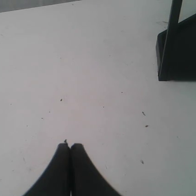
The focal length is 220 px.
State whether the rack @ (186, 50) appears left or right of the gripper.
Right
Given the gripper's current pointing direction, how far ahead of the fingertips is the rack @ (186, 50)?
29.6 centimeters
